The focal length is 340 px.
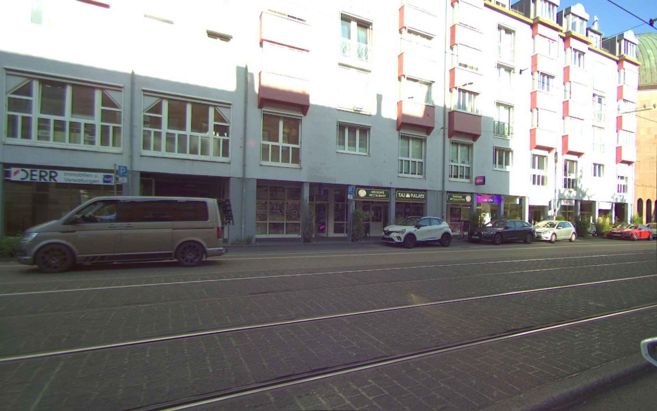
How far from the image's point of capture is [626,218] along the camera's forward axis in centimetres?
3273

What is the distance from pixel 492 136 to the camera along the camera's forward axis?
24.1 m

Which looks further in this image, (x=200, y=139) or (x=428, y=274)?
(x=200, y=139)

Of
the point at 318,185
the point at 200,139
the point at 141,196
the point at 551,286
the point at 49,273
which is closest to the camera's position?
the point at 551,286

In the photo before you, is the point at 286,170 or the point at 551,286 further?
the point at 286,170

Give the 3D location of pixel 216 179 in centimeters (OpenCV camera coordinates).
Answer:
(-723, -172, 2120)

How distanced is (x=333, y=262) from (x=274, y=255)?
8.57 feet

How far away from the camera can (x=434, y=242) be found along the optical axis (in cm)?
1926

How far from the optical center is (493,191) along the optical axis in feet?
79.3

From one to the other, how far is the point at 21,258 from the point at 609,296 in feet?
47.6

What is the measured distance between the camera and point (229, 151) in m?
15.9

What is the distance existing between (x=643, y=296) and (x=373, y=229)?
1730cm

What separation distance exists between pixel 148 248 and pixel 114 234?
33.0 inches

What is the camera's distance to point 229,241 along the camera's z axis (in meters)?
9.77

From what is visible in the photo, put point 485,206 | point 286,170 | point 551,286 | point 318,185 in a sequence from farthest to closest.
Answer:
point 485,206 > point 318,185 > point 286,170 > point 551,286

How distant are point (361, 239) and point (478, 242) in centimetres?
726

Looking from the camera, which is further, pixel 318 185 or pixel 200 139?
pixel 318 185

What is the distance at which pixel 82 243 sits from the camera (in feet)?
27.3

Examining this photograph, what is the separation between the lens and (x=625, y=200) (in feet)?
107

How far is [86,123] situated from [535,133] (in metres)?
28.2

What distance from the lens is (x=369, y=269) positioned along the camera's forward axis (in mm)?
8074

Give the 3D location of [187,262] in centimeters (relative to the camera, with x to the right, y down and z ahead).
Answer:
(-399, 145, 939)

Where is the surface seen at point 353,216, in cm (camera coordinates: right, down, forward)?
(124, 47, 1840)
